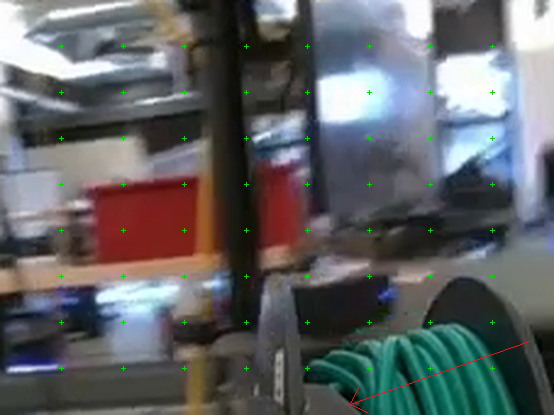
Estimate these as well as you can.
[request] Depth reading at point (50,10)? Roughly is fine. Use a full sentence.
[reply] From the viewpoint of this photo, point (50,10) is 211 inches away.
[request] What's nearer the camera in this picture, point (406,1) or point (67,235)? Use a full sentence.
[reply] Between point (406,1) and point (67,235), the lens is nearest to point (406,1).
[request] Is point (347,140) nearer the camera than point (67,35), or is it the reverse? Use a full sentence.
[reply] Checking point (347,140) against point (67,35), the one with less depth is point (347,140).
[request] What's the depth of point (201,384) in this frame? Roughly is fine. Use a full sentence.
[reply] The z-distance from the camera to point (201,384) is 37 inches.
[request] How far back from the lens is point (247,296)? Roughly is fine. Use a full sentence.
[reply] The range from the camera to point (247,296) is 35 inches.
